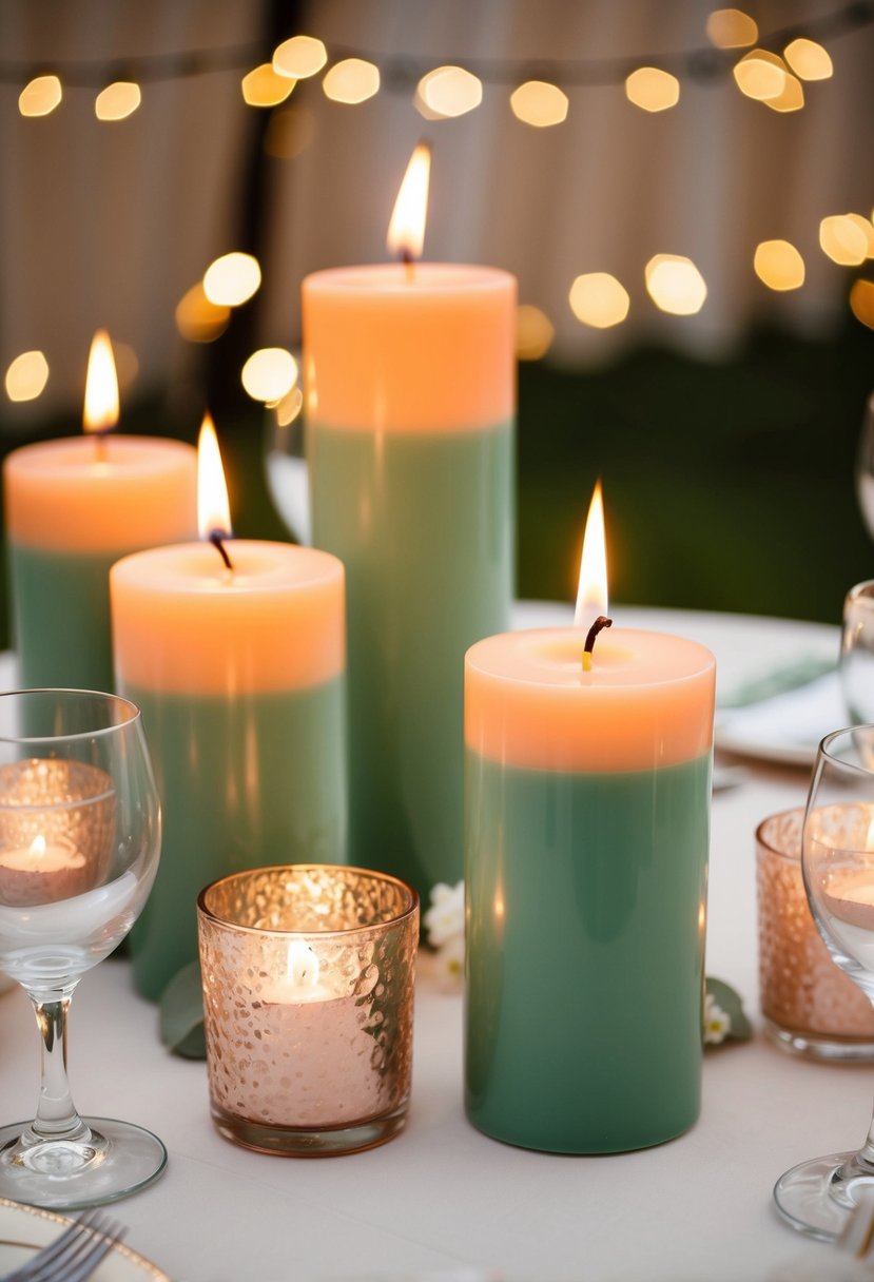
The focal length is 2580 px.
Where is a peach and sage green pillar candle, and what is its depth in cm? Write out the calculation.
Location: (410, 529)
Opposite edges: (415, 263), (426, 899)
Span in the image = √((426 - 415)² + (899 - 263)²) = 636 px
True span ≈ 21.8 cm
Distance = focal length × true span / span in the image = 2580 × 21.8 / 636 = 88.4 cm
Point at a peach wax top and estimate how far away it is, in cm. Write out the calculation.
Location: (589, 705)
Opposite edges: (464, 698), (713, 700)
Span in the image = √((713 - 464)² + (700 - 698)²) = 249 px
True span ≈ 7.3 cm
Distance = focal length × true span / span in the image = 2580 × 7.3 / 249 = 75.6 cm
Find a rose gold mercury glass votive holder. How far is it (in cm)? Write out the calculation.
Location: (308, 1005)
Opposite edges: (308, 865), (310, 1154)
Span in the image = √((310 - 308)² + (1154 - 865)²) = 289 px
True span ≈ 8.6 cm
Distance = focal length × true span / span in the image = 2580 × 8.6 / 289 = 76.8 cm
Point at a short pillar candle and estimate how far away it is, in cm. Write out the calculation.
Location: (584, 886)
Opposite edges: (581, 1151), (584, 633)
Span in the image = √((584 - 581)² + (1151 - 633)²) = 518 px
True span ≈ 15.4 cm
Distance = focal length × true span / span in the image = 2580 × 15.4 / 518 = 76.7 cm
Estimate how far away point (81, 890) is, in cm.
74.7
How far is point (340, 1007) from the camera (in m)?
0.759
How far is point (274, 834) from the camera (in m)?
0.850
